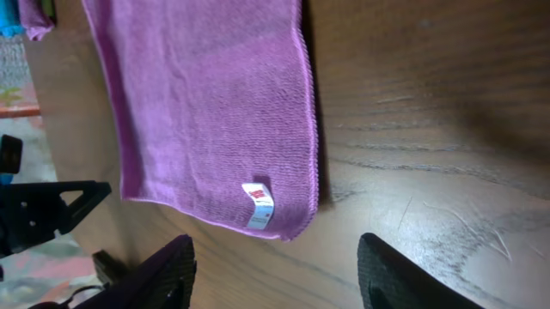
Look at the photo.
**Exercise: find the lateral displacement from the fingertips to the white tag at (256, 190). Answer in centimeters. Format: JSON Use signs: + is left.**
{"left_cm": 1.2}

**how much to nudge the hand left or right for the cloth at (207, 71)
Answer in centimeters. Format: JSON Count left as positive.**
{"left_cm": 5.2}

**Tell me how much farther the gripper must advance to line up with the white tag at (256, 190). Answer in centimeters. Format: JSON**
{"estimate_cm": 10.1}

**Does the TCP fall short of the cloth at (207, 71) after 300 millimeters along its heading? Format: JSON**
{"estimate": false}

